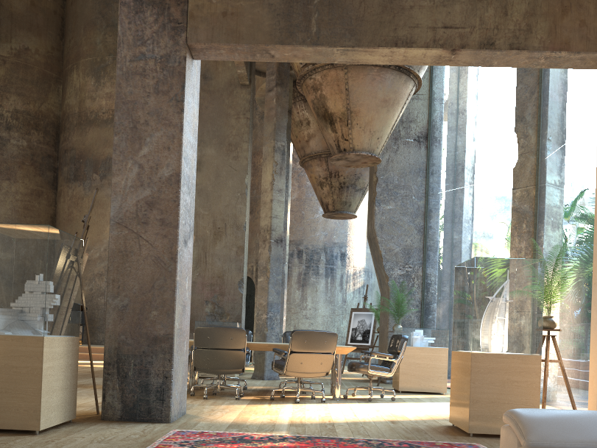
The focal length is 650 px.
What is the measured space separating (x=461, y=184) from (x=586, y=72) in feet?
42.3

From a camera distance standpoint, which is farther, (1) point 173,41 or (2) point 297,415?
(2) point 297,415

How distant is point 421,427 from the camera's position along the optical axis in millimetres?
5802

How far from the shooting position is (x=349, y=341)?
14.8 meters

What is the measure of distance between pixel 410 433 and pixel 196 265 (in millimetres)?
7877

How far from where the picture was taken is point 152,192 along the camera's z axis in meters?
5.74

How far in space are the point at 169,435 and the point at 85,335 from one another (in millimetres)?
15310

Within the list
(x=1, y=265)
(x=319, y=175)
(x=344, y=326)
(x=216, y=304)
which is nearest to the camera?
(x=216, y=304)

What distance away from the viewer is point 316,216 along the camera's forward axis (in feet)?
63.5

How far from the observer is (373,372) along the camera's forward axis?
27.0ft

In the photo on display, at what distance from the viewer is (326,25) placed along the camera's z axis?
597 cm

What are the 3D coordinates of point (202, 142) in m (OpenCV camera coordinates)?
(-1.88, -1.57, 13.05)

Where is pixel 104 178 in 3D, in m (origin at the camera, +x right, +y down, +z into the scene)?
(-5.78, -1.34, 19.64)

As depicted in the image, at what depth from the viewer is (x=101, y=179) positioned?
1965cm

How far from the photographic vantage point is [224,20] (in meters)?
5.99

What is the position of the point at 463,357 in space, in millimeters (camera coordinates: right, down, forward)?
(1479, 1186, 5721)

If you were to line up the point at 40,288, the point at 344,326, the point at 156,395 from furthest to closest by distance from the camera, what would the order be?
1. the point at 40,288
2. the point at 344,326
3. the point at 156,395

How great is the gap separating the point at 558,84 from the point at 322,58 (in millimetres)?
22407

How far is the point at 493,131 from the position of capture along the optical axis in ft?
52.6

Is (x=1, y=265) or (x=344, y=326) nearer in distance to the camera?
(x=344, y=326)

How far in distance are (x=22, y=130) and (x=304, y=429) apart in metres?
18.1

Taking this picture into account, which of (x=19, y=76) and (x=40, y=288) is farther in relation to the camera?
(x=40, y=288)

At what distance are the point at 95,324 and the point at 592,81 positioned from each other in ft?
47.0
